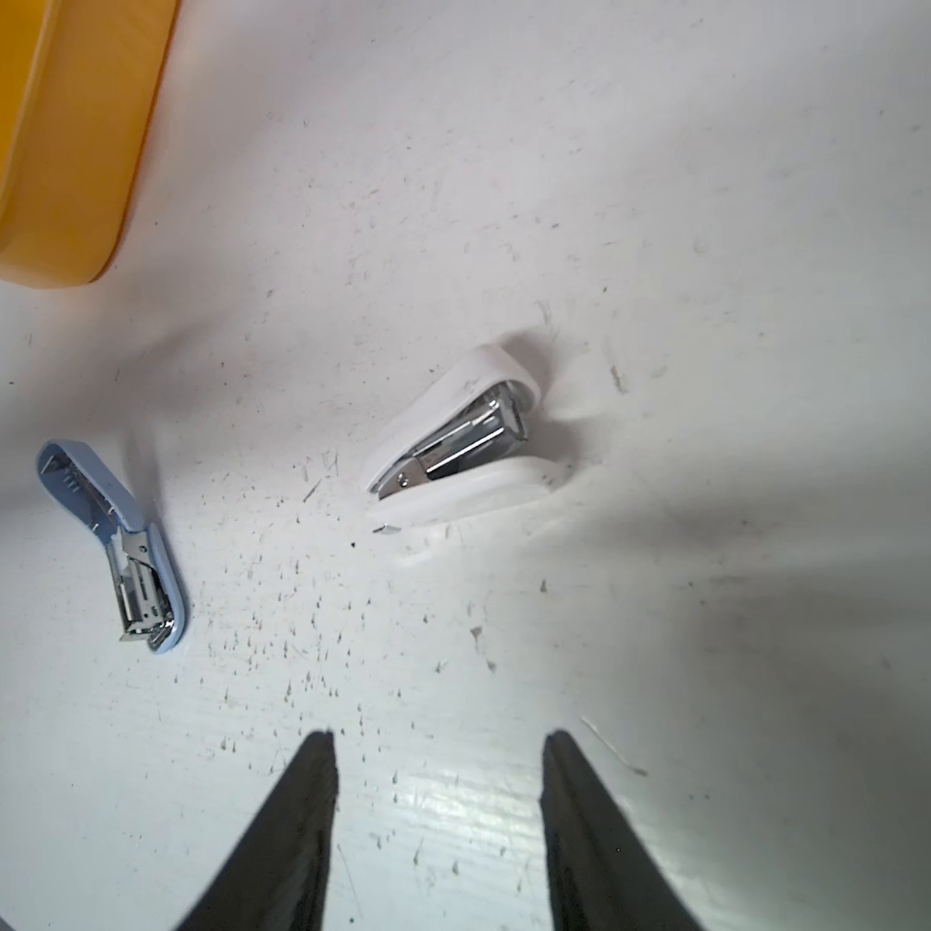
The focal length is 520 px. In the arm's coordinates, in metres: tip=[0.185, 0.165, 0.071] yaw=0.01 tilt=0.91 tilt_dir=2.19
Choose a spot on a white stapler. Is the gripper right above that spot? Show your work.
White stapler: at (461, 443)
Where the gripper would land: (560, 700)
Offset right in the image ≈ -0.022 m
Offset up in the image ≈ 0.068 m
Image right, in the arm's axes = (cos(yaw), sin(yaw)) = (cos(0.01), sin(0.01)) = (1.000, 0.010)
Image up, in the arm's axes = (-sin(yaw), cos(yaw)) = (-0.010, 1.000)
Move = offset right × image right + offset up × image up = -0.022 × (1.000, 0.010) + 0.068 × (-0.010, 1.000) = (-0.023, 0.068) m
Goal = tip + move = (0.185, 0.165) + (-0.023, 0.068) = (0.162, 0.233) m
Distance to move = √((-0.023)² + 0.068²) = 0.072 m
Lined up (within 0.02 m)? 0.072 ≥ 0.02, so no
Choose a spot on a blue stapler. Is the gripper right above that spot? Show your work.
Blue stapler: at (122, 548)
Where the gripper would land: (560, 700)
Offset right in the image ≈ -0.200 m
Offset up in the image ≈ 0.046 m
Image right, in the arm's axes = (cos(yaw), sin(yaw)) = (cos(0.01), sin(0.01)) = (1.000, 0.010)
Image up, in the arm's axes = (-sin(yaw), cos(yaw)) = (-0.010, 1.000)
Move = offset right × image right + offset up × image up = -0.200 × (1.000, 0.010) + 0.046 × (-0.010, 1.000) = (-0.200, 0.044) m
Goal = tip + move = (0.185, 0.165) + (-0.200, 0.044) = (-0.015, 0.209) m
Distance to move = √((-0.200)² + 0.044²) = 0.205 m
Lined up (within 0.02 m)? 0.205 ≥ 0.02, so no
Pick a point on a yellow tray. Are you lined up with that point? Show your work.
Yellow tray: at (50, 146)
Where the gripper would land: (560, 700)
Offset right in the image ≈ -0.258 m
Offset up in the image ≈ 0.256 m
Image right, in the arm's axes = (cos(yaw), sin(yaw)) = (cos(0.01), sin(0.01)) = (1.000, 0.010)
Image up, in the arm's axes = (-sin(yaw), cos(yaw)) = (-0.010, 1.000)
Move = offset right × image right + offset up × image up = -0.258 × (1.000, 0.010) + 0.256 × (-0.010, 1.000) = (-0.261, 0.253) m
Goal = tip + move = (0.185, 0.165) + (-0.261, 0.253) = (-0.076, 0.418) m
Distance to move = √((-0.261)² + 0.253²) = 0.363 m
Lined up (within 0.02 m)? 0.363 ≥ 0.02, so no
